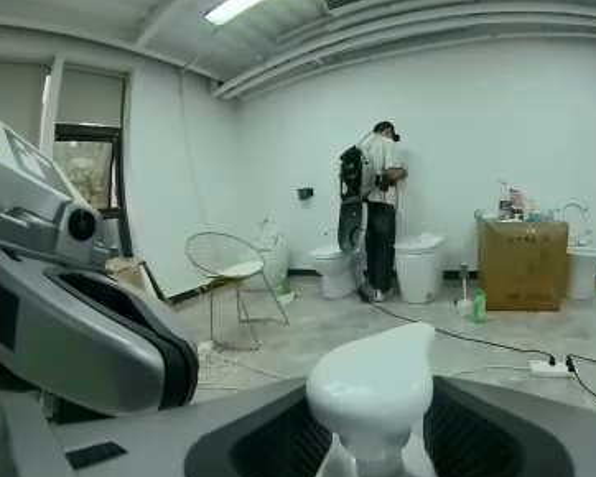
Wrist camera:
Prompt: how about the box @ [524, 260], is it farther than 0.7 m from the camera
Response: Yes

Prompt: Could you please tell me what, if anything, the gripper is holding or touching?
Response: It isn't clear that the gripper is holding anything, though a glossy white rounded piece is right in front of the camera between dark ridged parts.

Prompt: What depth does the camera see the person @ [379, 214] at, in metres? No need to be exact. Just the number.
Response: 1.8

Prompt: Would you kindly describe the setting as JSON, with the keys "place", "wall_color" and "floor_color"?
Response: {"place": "indoor room", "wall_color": "white", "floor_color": "grey"}

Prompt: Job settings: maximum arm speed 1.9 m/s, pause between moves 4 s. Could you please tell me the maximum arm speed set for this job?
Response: 1.9 m/s

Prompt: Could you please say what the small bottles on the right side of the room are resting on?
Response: They are on top of a large brown cardboard box.

